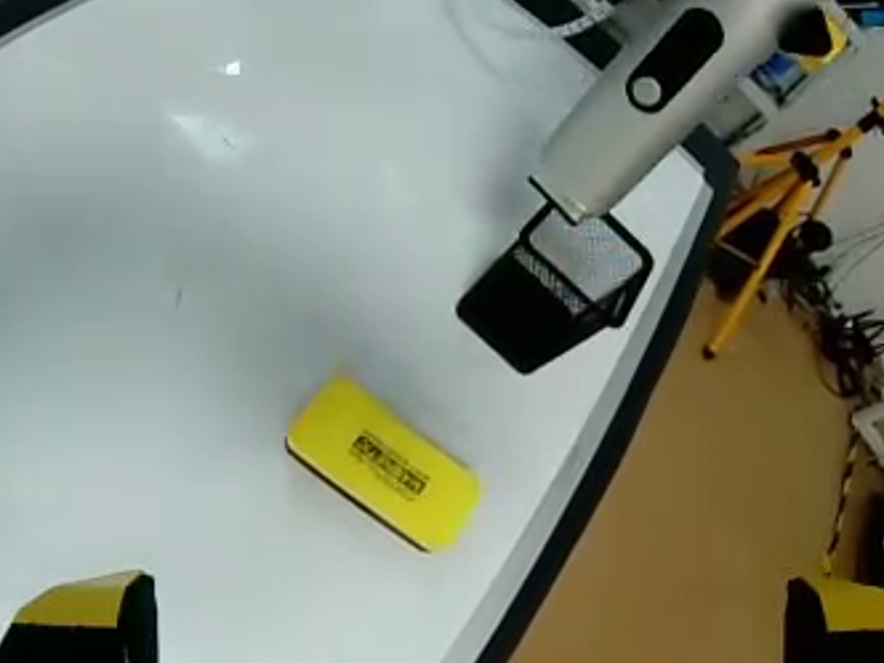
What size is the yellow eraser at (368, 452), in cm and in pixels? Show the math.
Physical span ≈ 10.9 cm
Opposite edges: (308, 407), (465, 526)
Apparent span = √((465 − 308)² + (526 − 407)²) = 197 px
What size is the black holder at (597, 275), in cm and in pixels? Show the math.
Physical span ≈ 11.9 cm
Opposite edges: (501, 356), (618, 225)
Apparent span = √((618 − 501)² + (356 − 225)²) = 176 px
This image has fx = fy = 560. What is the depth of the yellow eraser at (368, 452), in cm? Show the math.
Depth = focal length × physical span / apparent span = 560 × 10.9 / 197 = 31.0 cm
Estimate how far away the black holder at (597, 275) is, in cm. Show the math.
Depth = focal length × physical span / apparent span = 560 × 11.9 / 176 = 37.9 cm
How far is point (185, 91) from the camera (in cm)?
35.7
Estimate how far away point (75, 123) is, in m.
0.306
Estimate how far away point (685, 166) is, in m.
0.614
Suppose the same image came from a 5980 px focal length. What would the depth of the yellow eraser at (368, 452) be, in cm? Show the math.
Depth = focal length × physical span / apparent span = 5980 × 10.9 / 197 = 330.9 cm
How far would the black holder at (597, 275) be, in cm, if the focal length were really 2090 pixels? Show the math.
Depth = focal length × physical span / apparent span = 2090 × 11.9 / 176 = 141.3 cm
